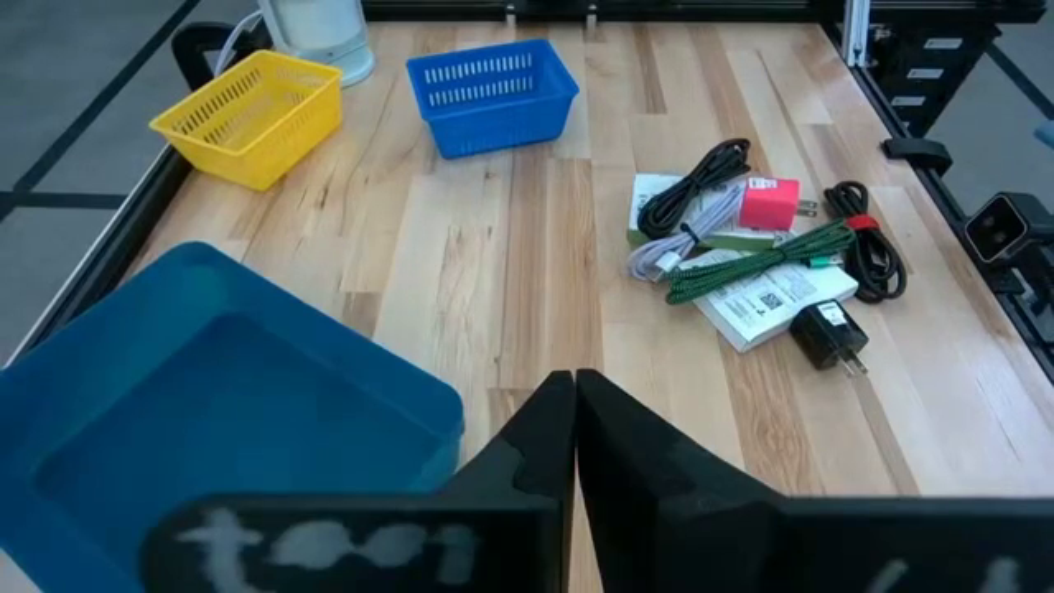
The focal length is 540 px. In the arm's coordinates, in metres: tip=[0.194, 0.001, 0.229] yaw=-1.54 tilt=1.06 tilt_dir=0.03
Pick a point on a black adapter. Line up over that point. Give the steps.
Black adapter: at (829, 335)
Where the gripper would land: below the picture
Offset right in the picture ≈ 0.197 m
Offset up in the picture ≈ 0.167 m
Picture right, in the arm's axes = (cos(yaw), sin(yaw)) = (cos(-1.54), sin(-1.54)) = (0.031, -1.000)
Picture up, in the arm's axes = (-sin(yaw), cos(yaw)) = (1.000, 0.031)
Move = offset right × picture right + offset up × picture up = 0.197 × (0.031, -1.000) + 0.167 × (1.000, 0.031) = (0.173, -0.192) m
New position = tip + move = (0.194, 0.001) + (0.173, -0.192) = (0.367, -0.191) m
Distance to move = √(0.173² + (-0.192)²) = 0.258 m
Lined up before moving (within 0.02 m)? 0.258 ≥ 0.02, so no
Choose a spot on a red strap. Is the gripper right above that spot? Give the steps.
Red strap: at (862, 221)
Where the gripper would land: below the picture
Offset right in the picture ≈ 0.265 m
Offset up in the picture ≈ 0.282 m
Picture right, in the arm's axes = (cos(yaw), sin(yaw)) = (cos(-1.54), sin(-1.54)) = (0.031, -1.000)
Picture up, in the arm's axes = (-sin(yaw), cos(yaw)) = (1.000, 0.031)
Move = offset right × picture right + offset up × picture up = 0.265 × (0.031, -1.000) + 0.282 × (1.000, 0.031) = (0.290, -0.256) m
New position = tip + move = (0.194, 0.001) + (0.290, -0.256) = (0.484, -0.255) m
Distance to move = √(0.290² + (-0.256)²) = 0.387 m
Lined up (within 0.02 m)? 0.387 ≥ 0.02, so no
